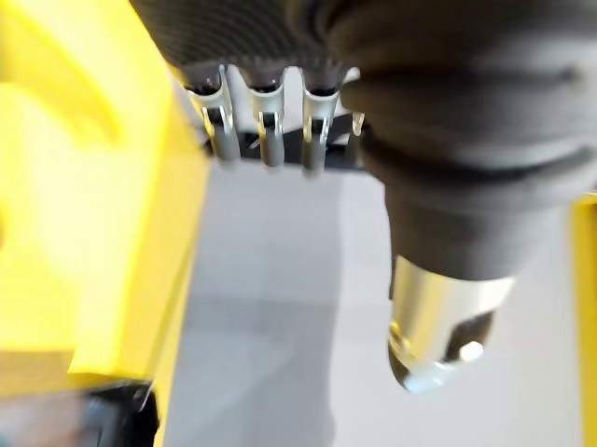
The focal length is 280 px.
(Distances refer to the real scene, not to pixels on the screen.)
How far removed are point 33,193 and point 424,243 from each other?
0.196 metres

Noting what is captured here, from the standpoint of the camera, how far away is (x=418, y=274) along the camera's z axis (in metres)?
0.104

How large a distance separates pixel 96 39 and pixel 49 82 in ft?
0.161

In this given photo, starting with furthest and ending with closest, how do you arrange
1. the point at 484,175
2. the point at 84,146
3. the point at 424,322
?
1. the point at 84,146
2. the point at 424,322
3. the point at 484,175

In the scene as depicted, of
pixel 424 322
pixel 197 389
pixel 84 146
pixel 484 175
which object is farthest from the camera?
pixel 197 389

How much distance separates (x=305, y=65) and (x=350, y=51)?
23mm

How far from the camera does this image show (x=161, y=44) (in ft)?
0.277

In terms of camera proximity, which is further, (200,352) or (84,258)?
(200,352)

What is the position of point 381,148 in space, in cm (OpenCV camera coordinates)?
(1.9, -2.2, 7.3)

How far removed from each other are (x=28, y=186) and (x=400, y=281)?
7.62 inches

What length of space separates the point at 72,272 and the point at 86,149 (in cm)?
8.2

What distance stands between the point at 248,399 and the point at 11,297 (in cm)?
53.3

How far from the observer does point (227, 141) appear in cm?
19.5

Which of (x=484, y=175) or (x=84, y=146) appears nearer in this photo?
(x=484, y=175)

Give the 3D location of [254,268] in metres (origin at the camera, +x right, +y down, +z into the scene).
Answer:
(-0.121, 0.084, 0.646)

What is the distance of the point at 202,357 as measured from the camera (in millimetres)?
583

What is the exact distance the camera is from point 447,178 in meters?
0.068

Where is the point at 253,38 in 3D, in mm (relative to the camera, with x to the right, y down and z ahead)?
(-14, -51, 74)

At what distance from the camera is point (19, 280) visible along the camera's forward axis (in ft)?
0.495

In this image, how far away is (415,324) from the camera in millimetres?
132

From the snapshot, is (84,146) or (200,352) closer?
(84,146)

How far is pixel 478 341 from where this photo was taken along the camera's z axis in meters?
0.125

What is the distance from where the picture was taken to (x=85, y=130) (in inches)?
7.07
